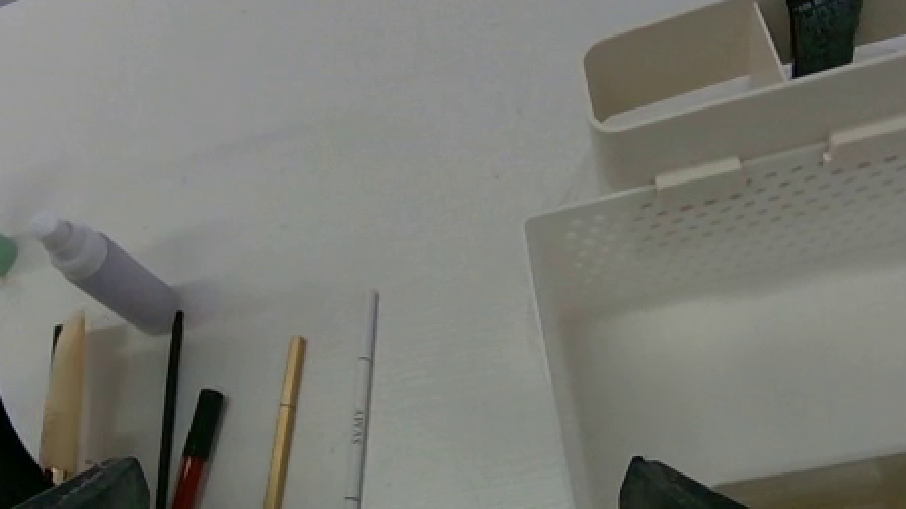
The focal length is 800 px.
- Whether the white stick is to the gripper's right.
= no
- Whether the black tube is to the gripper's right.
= yes
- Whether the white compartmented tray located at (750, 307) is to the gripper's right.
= yes
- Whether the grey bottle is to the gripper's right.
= no
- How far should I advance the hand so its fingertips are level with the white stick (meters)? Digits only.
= 0.156
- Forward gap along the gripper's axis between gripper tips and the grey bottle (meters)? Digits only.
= 0.228
